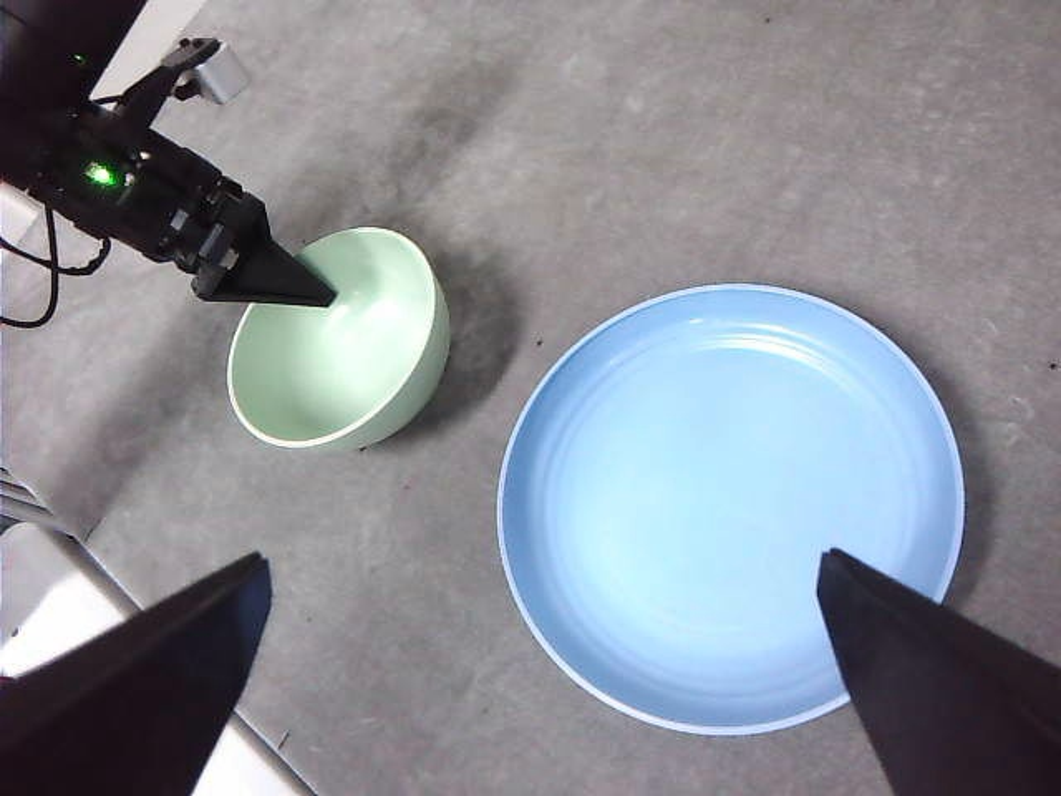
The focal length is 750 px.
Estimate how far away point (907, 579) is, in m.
0.294
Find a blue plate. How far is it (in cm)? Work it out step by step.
Pixel: (731, 431)
Edges: (569, 675), (882, 335)
Size in the image = √((882 − 569)² + (675 − 335)²) = 462 px
Physical size ≈ 19.8 cm
Depth = focal length × physical size ÷ size in the image = 750 × 19.8 ÷ 462 = 32.1 cm
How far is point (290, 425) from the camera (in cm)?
42.5
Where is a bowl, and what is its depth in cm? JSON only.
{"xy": [334, 377], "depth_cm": 45.7}
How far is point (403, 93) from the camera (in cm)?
55.7
